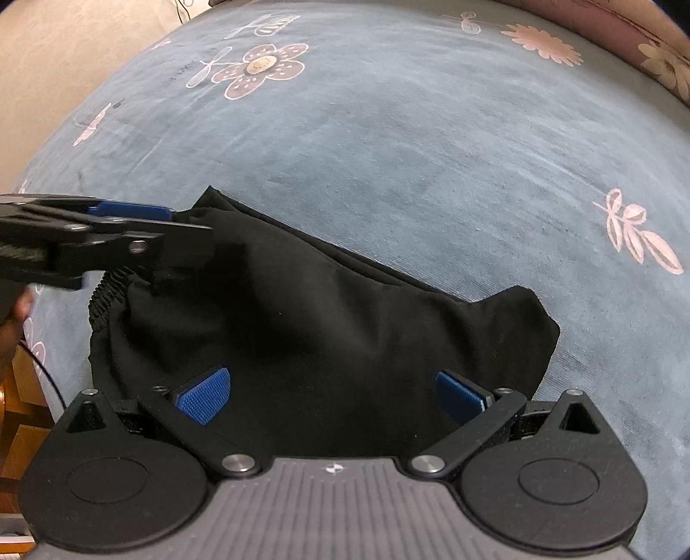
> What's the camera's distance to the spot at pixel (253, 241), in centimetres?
20.4 centimetres.
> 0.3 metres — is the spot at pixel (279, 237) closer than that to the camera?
yep
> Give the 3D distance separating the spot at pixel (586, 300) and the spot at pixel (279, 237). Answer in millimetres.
My estimate is 237 millimetres.
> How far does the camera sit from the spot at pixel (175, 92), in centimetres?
It's roughly 42.4 centimetres from the lens.
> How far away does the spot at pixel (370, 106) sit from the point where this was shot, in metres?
About 0.304 metres.
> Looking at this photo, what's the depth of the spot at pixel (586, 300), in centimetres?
The spot at pixel (586, 300) sits about 19.2 centimetres away.
